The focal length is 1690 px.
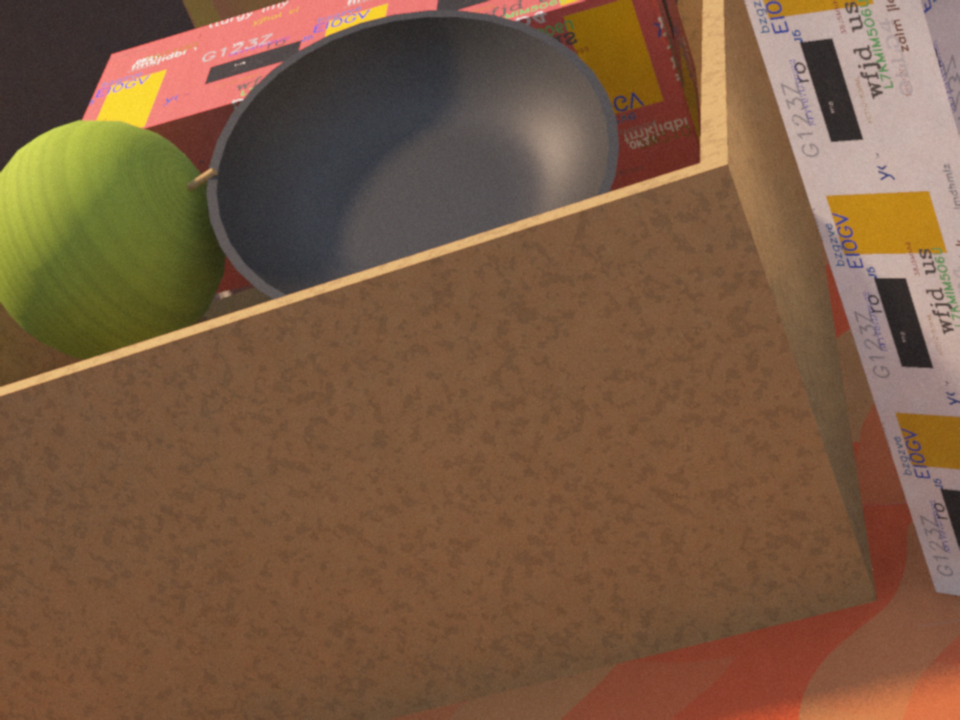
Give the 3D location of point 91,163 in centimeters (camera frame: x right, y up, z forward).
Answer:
(-11.3, 5.7, 49.2)

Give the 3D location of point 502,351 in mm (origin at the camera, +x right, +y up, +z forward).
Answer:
(5, 2, 400)

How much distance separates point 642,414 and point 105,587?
151mm

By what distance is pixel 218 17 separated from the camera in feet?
15.485

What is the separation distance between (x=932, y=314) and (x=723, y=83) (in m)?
0.094

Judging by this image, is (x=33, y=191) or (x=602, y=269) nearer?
(x=602, y=269)

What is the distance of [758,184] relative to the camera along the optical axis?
434 mm

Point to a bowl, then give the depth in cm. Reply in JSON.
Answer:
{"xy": [404, 145], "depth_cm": 53.0}

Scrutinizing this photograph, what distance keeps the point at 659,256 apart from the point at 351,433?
8.9 centimetres

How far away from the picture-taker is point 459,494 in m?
0.418

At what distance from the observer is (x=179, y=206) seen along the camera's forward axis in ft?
1.645

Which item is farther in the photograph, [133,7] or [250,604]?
[133,7]

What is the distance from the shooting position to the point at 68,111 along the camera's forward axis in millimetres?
1125

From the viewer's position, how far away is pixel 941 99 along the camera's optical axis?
334mm

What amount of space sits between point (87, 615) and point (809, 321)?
0.691 feet

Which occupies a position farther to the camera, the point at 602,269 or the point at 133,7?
the point at 133,7

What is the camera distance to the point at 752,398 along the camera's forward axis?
0.397 meters

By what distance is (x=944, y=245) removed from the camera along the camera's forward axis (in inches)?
13.88
